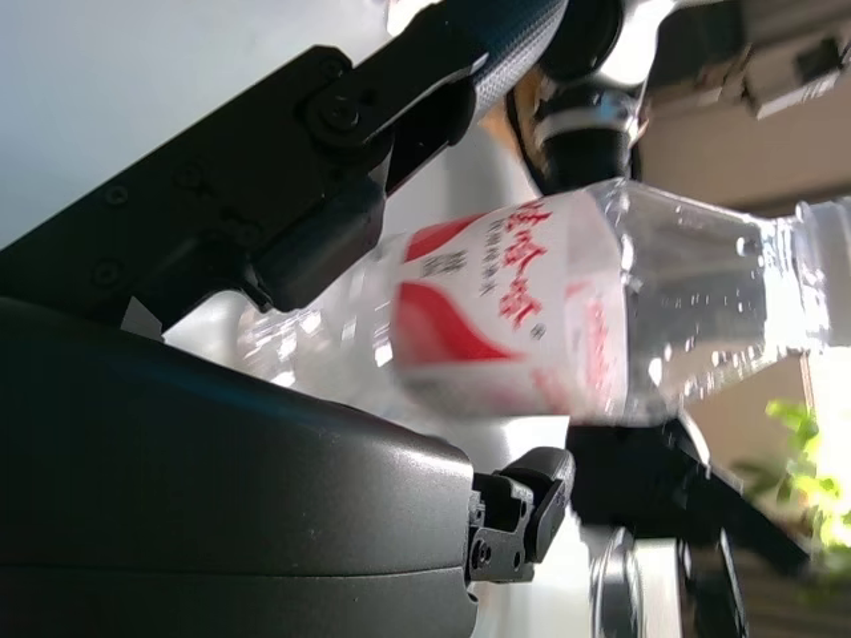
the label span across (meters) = 0.078
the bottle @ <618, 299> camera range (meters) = 0.151
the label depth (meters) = 0.163
